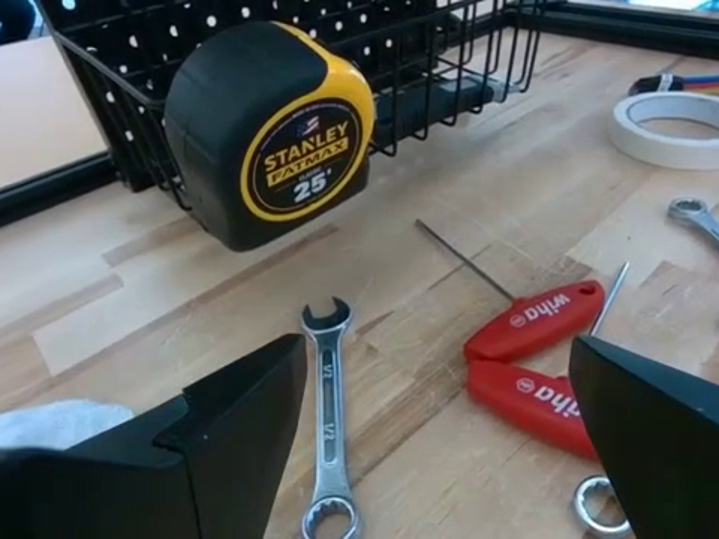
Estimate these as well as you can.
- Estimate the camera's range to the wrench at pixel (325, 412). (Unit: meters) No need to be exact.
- about 0.21 m
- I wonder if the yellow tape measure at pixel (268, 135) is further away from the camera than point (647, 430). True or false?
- true
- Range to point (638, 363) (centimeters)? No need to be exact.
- about 8 cm
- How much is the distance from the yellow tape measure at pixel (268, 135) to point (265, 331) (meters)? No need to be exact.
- about 0.11 m
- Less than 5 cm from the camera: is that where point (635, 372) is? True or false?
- false
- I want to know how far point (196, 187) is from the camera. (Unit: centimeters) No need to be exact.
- about 21 cm
